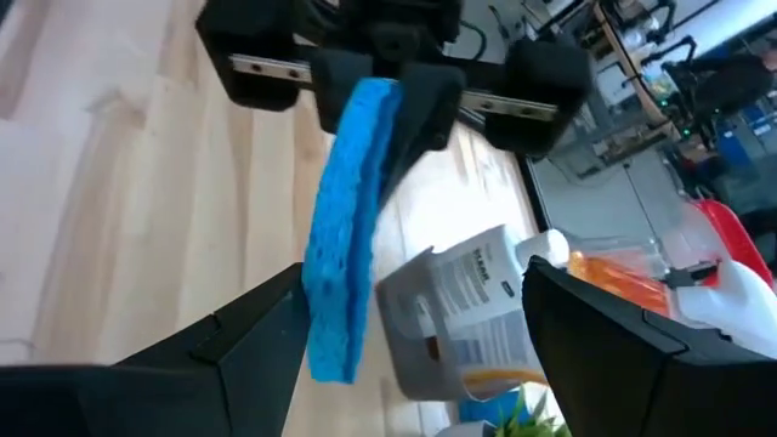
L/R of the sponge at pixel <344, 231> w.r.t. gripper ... left
